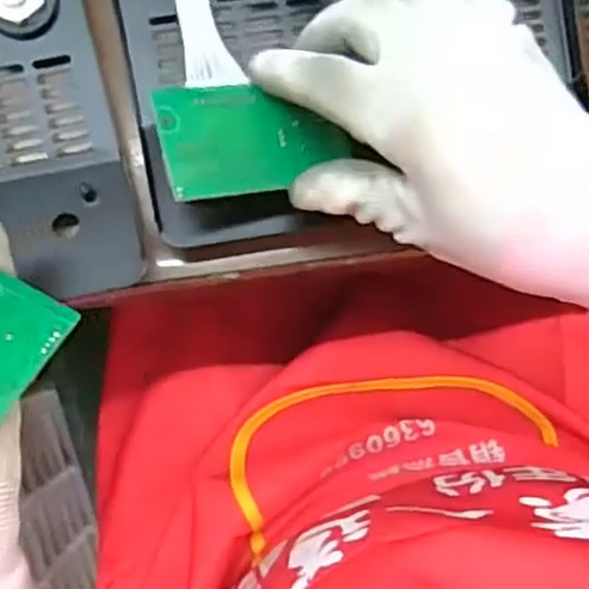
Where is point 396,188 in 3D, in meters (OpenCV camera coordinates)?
(0.039, -0.039, 0.291)

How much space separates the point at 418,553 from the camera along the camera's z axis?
0.265 meters

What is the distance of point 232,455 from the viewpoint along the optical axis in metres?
0.465

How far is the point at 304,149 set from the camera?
12.52 inches

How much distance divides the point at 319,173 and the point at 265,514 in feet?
0.738

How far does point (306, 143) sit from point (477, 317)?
0.249 metres

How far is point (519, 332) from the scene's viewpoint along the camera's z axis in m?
0.517

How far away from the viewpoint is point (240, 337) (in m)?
0.502

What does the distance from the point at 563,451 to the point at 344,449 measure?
0.464 feet

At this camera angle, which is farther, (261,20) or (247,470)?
(247,470)

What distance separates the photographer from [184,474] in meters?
0.467

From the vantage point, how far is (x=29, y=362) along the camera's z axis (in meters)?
0.271

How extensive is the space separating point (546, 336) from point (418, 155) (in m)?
0.290

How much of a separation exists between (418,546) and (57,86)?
0.786 feet

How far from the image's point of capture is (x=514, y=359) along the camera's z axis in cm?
50.6

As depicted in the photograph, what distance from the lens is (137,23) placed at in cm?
34.3

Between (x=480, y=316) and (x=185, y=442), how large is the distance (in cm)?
21.3

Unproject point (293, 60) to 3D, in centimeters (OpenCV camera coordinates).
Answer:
(0.1, -8.5, 29.6)

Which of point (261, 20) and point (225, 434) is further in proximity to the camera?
point (225, 434)

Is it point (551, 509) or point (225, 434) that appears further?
point (225, 434)

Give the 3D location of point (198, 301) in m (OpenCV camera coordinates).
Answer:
(-0.058, 0.006, 0.496)
